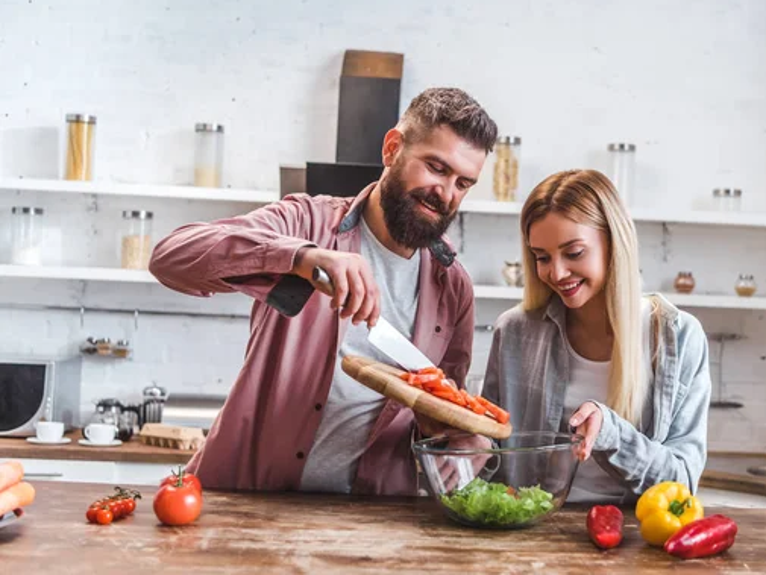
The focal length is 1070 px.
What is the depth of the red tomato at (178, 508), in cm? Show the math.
Opposite edges: (152, 504), (203, 504)
Real size ≈ 9.4 cm
Size in pixels = 203 - 152 = 51 px
Distance from the camera = focal length * real size / size in pixels = 1070 * 9.4 / 51 = 197.2 cm
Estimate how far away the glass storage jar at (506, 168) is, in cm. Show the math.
Opposite edges: (509, 136), (503, 201)
Real size ≈ 28.8 cm
Size in pixels = sqrt((509 - 503)^2 + (201 - 136)^2) = 65 px
Distance from the camera = focal length * real size / size in pixels = 1070 * 28.8 / 65 = 474.1 cm
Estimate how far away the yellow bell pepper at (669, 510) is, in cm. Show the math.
Opposite edges: (642, 537), (697, 497)
Real size ≈ 13.2 cm
Size in pixels = sqrt((697 - 642)^2 + (537 - 497)^2) = 68 px
Distance from the camera = focal length * real size / size in pixels = 1070 * 13.2 / 68 = 207.7 cm
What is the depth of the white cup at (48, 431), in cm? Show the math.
Opposite edges: (35, 430), (64, 430)
Real size ≈ 11.6 cm
Size in pixels = 64 - 35 = 29 px
Distance from the camera = focal length * real size / size in pixels = 1070 * 11.6 / 29 = 428.0 cm
